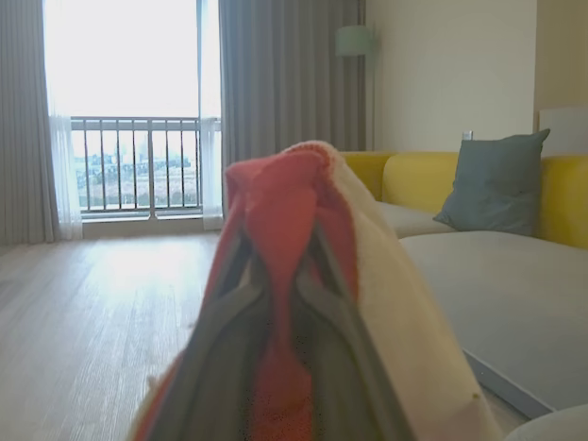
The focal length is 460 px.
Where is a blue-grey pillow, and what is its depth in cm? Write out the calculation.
Pixel: (491, 203)
Endpoints: (456, 174), (540, 184)
Size in the image = sqrt((540 - 456)^2 + (184 - 174)^2) = 85 px
Actual size ≈ 35.2 cm
Distance = focal length * actual size / size in the image = 460 * 35.2 / 85 = 190.5 cm
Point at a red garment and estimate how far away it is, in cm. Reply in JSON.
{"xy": [273, 225], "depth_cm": 9.5}
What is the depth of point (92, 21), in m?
3.232
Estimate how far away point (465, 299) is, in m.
1.314
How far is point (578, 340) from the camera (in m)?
0.952
